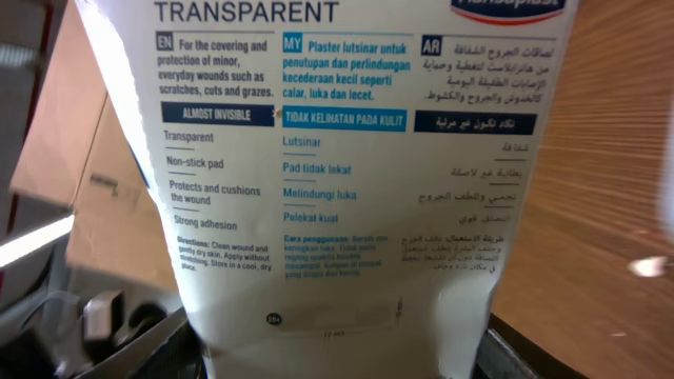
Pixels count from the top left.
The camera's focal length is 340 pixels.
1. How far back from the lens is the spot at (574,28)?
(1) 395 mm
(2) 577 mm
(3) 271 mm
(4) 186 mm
(3)
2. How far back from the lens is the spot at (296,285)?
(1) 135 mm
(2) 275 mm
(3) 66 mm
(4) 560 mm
(3)
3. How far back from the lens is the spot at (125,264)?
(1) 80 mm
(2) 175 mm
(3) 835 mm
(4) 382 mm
(3)
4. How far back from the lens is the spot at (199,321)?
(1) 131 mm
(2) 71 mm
(2)
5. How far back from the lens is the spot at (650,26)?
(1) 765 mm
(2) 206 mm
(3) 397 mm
(2)
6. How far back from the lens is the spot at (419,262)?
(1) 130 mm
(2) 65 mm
(2)
